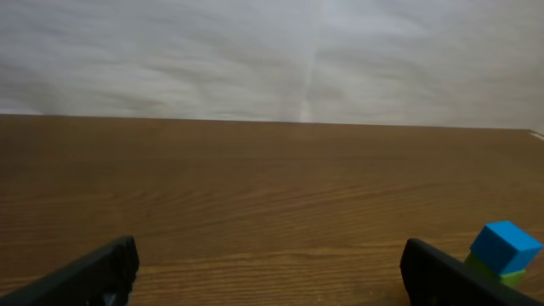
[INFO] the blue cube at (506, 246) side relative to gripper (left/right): right
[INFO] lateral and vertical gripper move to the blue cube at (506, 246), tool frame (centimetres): 16.6 right, 7.2 down
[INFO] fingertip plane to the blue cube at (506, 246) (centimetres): 8.5
